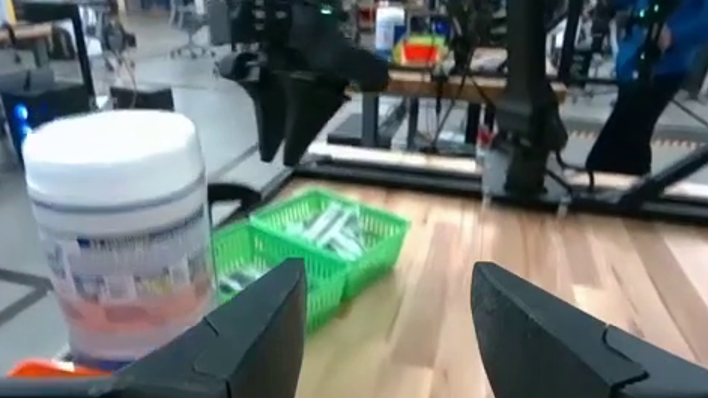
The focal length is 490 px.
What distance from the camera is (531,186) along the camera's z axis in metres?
0.721

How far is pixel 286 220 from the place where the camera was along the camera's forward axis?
1.923 ft

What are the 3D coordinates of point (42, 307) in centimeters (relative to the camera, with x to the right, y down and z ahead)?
(-120.8, 42.0, 187.0)

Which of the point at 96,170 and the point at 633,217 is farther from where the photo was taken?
the point at 633,217

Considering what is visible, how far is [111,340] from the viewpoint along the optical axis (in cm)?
32.3

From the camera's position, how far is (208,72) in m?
5.622

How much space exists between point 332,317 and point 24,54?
3.865m

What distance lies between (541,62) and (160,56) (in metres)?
5.914

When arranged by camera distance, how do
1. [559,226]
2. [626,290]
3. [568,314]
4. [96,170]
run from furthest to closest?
[559,226] → [626,290] → [96,170] → [568,314]

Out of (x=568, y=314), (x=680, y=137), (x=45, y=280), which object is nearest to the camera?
(x=568, y=314)

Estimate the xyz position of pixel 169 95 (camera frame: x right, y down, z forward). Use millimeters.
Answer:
(-1725, -967, 4539)

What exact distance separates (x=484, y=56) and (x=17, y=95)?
2878 millimetres

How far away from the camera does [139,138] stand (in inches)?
12.20

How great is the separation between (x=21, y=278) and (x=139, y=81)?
3.382 metres

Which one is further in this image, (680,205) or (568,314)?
(680,205)

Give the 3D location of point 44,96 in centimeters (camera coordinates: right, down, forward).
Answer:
(-200.7, -66.2, 313.5)

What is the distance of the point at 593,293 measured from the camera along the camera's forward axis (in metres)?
0.523

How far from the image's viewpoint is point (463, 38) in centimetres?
194.8

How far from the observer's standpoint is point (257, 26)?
0.380 meters

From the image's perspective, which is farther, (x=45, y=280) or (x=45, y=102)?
(x=45, y=102)

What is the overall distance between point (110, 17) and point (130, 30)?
0.461 meters

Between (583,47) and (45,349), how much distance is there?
2.338 metres

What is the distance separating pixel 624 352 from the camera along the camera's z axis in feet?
0.216
